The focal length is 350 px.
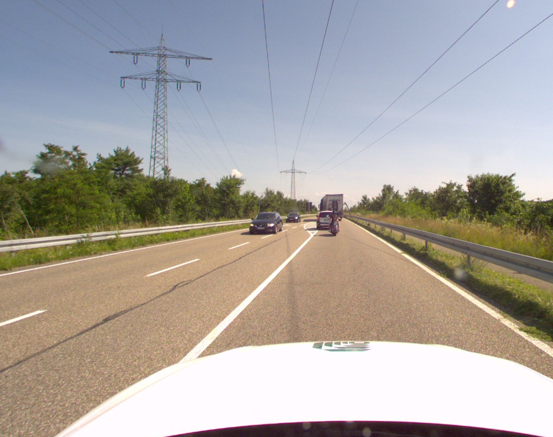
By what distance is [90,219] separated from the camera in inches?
933

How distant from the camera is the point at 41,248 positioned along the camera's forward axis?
12520 mm

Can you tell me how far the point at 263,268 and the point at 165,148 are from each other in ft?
211

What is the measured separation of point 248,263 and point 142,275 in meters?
2.75

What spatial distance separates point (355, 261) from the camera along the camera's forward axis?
1005cm

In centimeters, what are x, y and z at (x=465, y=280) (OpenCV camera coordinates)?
(392, 126, 667)

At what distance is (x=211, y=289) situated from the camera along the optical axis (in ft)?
23.1

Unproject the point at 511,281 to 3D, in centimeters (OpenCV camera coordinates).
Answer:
(465, 124, 624)

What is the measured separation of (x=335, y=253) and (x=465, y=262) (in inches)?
197

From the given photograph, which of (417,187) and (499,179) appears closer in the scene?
(499,179)

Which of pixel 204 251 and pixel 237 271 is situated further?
pixel 204 251

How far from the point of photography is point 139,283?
8.19 m

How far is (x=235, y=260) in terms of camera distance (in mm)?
11279

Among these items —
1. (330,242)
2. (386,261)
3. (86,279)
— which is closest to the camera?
(86,279)

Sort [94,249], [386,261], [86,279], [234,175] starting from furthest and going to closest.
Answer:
1. [234,175]
2. [94,249]
3. [386,261]
4. [86,279]

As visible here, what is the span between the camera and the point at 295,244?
1611 centimetres

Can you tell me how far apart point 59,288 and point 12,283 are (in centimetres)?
155

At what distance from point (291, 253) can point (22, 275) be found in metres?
7.26

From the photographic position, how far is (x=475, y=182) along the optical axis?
34557 millimetres

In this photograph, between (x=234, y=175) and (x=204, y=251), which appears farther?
(x=234, y=175)

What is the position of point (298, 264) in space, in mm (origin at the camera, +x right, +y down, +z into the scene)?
(717, 1281, 10006)

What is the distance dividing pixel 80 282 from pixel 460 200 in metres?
44.6

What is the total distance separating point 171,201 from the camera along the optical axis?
35.8m
